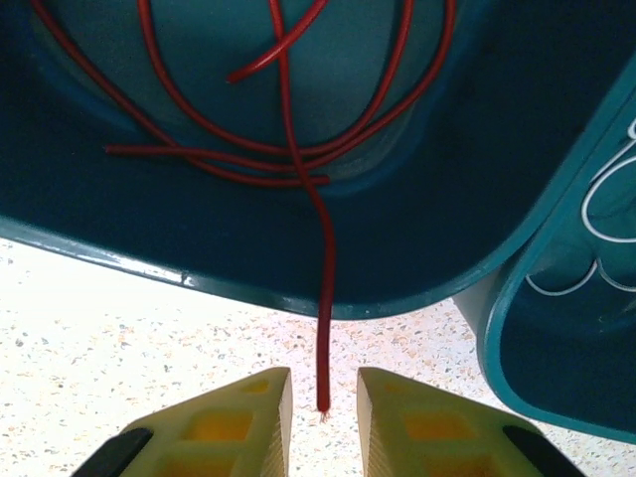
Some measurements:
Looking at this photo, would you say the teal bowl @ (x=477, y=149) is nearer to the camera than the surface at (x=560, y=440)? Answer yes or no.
Yes.
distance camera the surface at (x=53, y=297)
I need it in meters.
0.157 m.
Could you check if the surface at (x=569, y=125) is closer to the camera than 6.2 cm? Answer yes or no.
No.
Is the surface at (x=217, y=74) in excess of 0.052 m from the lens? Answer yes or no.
Yes.
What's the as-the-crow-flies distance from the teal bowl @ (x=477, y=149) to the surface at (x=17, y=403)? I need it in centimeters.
22.1 cm.
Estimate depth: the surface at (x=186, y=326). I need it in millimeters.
173 mm.
